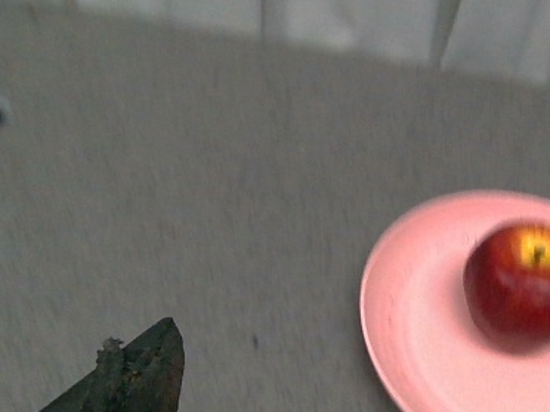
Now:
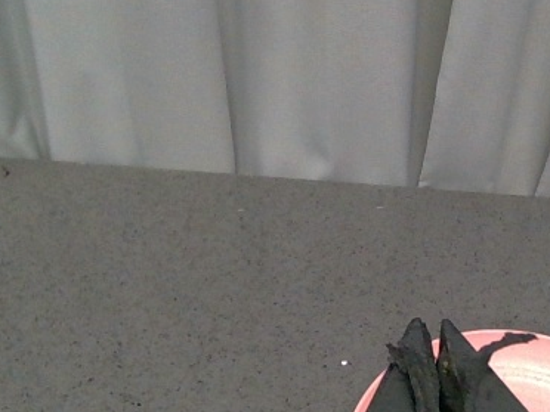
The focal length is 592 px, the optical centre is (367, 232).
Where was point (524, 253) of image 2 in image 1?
[536, 135]
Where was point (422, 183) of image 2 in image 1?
[444, 60]
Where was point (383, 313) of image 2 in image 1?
[401, 174]
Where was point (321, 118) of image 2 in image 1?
out of view
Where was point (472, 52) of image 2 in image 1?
out of view
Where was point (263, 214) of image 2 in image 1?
[289, 76]
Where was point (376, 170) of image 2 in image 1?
[400, 44]
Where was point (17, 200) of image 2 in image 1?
[45, 39]
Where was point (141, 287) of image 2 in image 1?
[172, 130]
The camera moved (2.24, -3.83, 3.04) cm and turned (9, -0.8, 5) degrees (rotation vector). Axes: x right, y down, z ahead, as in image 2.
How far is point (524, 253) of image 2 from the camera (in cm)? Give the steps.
Same point in image 1: (536, 135)
Lens distortion: small
Corrected for the turn = (536, 135) rotated by (-9, 0.8, -5) degrees = (537, 214)
Disparity in y = 214 − 253 = -39 px
Pixels from centre = 214 − 232 = -18 px
Depth = (focal length × move down − pixels from centre × move ahead) / disparity = (592 × (-3.83) − (-18) × 3.04) / (-39) = (-2267.36 − (-54.72)) / (-39) = -2212.64 / (-39) = 56.7 cm
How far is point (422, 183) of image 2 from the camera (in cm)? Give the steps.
Same point in image 1: (444, 60)
Lens distortion: small
Corrected for the turn = (444, 60) rotated by (-9, 0.8, -5) degrees = (439, 151)
Disparity in y = 151 − 183 = -32 px
Pixels from centre = 151 − 232 = -81 px
Depth = (focal length × move down − pixels from centre × move ahead) / disparity = (592 × (-3.83) − (-81) × 3.04) / (-32) = (-2267.36 − (-246.24)) / (-32) = -2021.12 / (-32) = 63.2 cm
